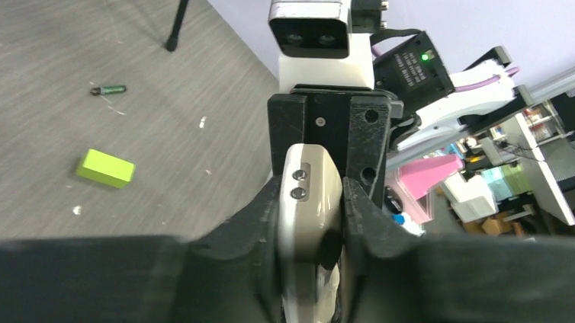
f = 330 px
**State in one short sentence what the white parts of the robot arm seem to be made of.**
They seem to be made of plastic.

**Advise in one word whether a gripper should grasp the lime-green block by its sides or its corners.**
Sides

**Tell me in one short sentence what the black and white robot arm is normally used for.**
It is normally used for picking up and moving objects.

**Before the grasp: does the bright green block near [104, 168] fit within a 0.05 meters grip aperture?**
yes

